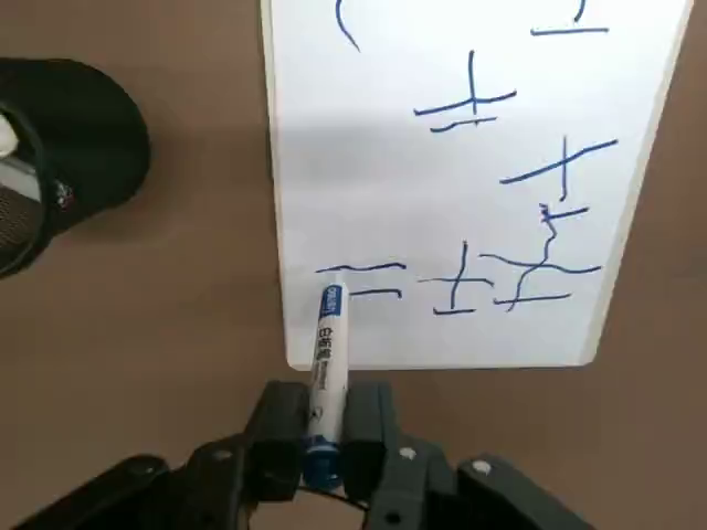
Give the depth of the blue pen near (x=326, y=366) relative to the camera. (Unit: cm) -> ~15.1cm
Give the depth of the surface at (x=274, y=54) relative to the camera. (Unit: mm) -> ~223mm
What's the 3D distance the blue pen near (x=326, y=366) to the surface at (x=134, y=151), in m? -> ~0.166m
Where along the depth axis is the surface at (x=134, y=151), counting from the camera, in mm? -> ~229mm
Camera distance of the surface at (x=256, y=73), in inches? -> ~9.0in
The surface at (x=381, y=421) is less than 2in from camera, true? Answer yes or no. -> No
